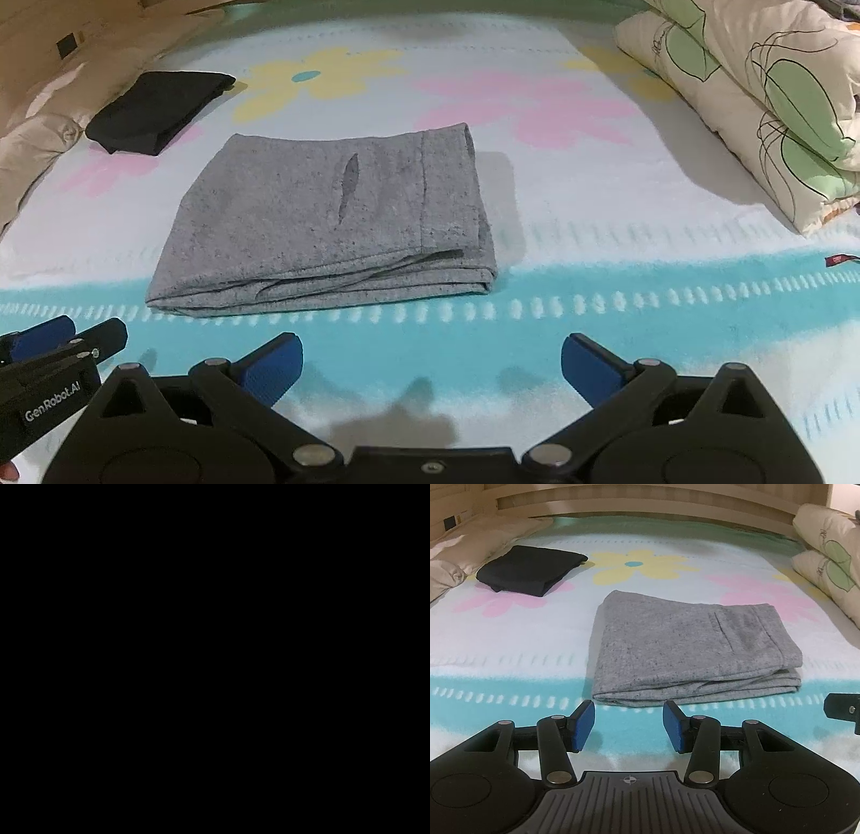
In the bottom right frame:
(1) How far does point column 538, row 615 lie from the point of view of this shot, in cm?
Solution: Approximately 41.9 centimetres
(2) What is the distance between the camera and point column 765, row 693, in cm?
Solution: Approximately 28.1 centimetres
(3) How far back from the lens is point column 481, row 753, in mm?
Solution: Approximately 63 millimetres
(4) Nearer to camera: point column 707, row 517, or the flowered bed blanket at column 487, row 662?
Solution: The flowered bed blanket at column 487, row 662
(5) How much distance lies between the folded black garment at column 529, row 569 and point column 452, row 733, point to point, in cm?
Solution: Approximately 43.0 centimetres
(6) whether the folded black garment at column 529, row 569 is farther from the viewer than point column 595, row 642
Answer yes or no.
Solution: Yes
